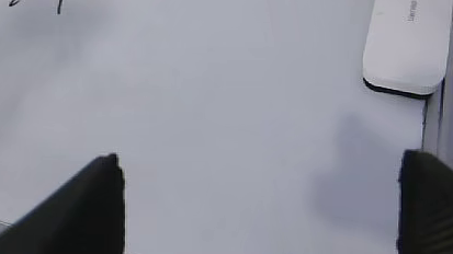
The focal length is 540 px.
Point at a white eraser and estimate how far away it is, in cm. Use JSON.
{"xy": [407, 49], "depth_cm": 41.3}
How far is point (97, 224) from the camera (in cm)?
10.2
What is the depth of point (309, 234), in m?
0.356
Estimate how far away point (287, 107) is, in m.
0.417
